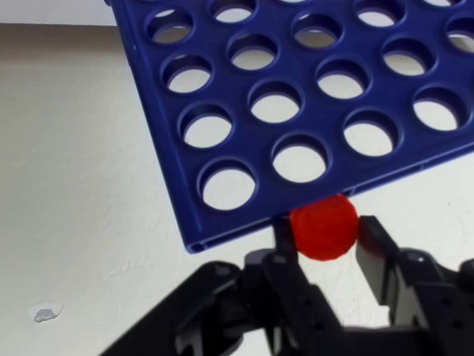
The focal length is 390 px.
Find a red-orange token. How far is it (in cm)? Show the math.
Pixel: (324, 222)
Opposite edges: (316, 202), (336, 258)
Apparent size = √((336 − 316)² + (258 − 202)²) = 59 px
True size ≈ 2.5 cm
Distance from the camera = focal length × true size ÷ apparent size = 390 × 2.5 ÷ 59 = 16.5 cm
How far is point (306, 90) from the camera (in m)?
0.184
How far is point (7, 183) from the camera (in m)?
0.300
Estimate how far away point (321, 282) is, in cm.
37.4
